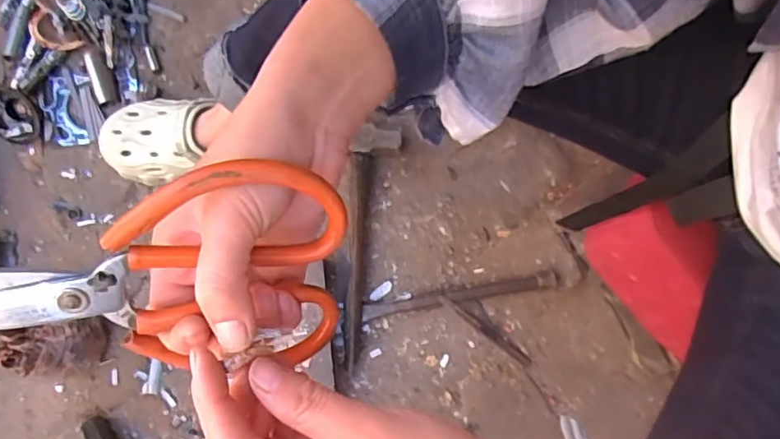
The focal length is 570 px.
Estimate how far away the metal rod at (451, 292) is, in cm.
80.4
